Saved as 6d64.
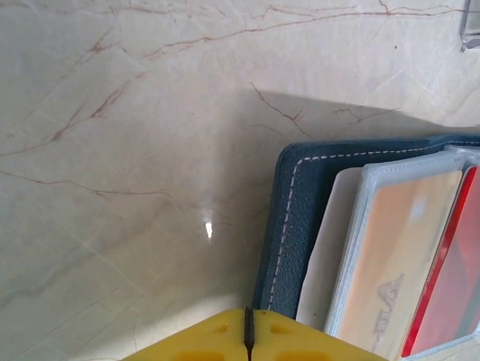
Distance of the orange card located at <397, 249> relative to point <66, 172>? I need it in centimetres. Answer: The vector from point <66, 172> to the orange card located at <397, 249> has a length of 9.3 cm.
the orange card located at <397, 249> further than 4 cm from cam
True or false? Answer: True
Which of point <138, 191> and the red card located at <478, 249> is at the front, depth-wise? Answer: Measured from the camera, the closer of point <138, 191> and the red card located at <478, 249> is point <138, 191>.
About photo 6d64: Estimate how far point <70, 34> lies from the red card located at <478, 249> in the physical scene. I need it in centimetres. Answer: The direct distance between the red card located at <478, 249> and point <70, 34> works out to 15.9 cm.
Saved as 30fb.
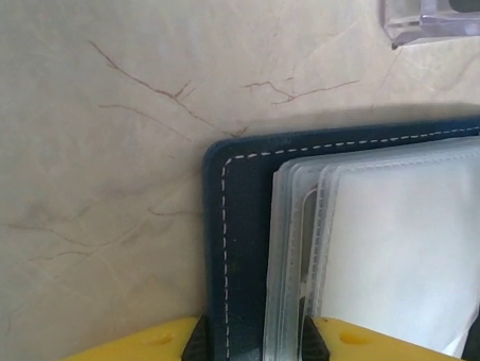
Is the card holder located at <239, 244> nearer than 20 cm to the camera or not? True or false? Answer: True
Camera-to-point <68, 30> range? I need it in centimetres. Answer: The depth of point <68, 30> is 6.5 cm.
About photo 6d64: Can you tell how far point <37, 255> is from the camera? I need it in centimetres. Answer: Looking through the camera, point <37, 255> is about 7.5 cm away.
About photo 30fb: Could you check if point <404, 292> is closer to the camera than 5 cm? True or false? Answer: False
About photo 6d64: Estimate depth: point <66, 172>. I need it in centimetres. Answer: By my estimate, point <66, 172> is 7.3 cm from the camera.
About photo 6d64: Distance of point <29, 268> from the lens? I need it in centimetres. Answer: The distance from the camera to point <29, 268> is 7.5 cm.
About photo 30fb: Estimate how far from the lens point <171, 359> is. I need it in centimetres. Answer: The z-distance from the camera to point <171, 359> is 6.9 cm.
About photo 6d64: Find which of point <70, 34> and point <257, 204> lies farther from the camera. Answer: In terms of distance to the camera, between point <70, 34> and point <257, 204> the larger belongs to point <257, 204>.
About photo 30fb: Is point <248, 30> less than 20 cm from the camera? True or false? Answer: True
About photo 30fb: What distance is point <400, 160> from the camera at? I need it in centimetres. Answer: The depth of point <400, 160> is 8.9 cm.
